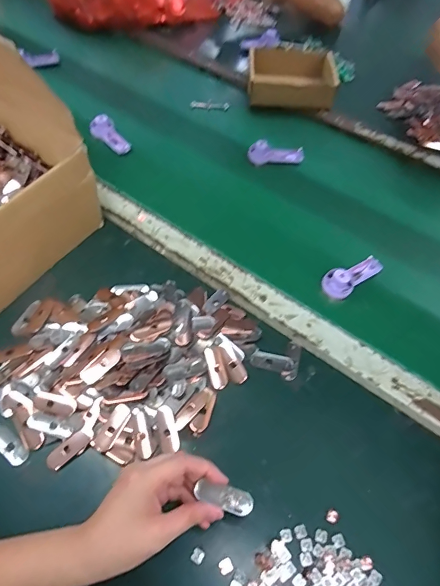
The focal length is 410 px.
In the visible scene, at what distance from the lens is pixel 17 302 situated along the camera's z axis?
0.528 m

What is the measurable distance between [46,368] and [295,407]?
28.4 cm

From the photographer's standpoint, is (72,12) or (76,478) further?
(72,12)

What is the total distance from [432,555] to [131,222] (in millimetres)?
528

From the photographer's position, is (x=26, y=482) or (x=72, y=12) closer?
(x=26, y=482)

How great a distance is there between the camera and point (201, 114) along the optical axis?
789 mm

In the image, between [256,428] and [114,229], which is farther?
[114,229]

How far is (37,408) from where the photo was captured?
447 millimetres

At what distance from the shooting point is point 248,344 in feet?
1.649

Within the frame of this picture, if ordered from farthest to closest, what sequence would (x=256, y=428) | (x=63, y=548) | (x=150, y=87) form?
(x=150, y=87) > (x=256, y=428) > (x=63, y=548)

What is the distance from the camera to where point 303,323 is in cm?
52.7

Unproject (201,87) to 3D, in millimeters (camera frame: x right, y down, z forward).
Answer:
(-36, -414, 831)

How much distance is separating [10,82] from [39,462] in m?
0.422

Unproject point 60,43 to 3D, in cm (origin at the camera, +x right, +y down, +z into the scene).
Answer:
(-39.0, -61.0, 101.1)

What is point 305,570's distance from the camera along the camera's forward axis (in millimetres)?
378

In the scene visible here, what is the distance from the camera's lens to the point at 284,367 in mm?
490

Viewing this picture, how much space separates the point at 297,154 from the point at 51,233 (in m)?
0.431

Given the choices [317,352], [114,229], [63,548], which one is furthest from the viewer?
[114,229]

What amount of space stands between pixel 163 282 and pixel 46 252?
0.150 metres

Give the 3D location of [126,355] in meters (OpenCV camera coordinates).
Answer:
(-0.108, 0.071, 0.475)

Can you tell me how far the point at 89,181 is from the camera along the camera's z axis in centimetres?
53.4

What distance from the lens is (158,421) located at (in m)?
0.446

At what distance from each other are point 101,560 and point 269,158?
0.612 meters
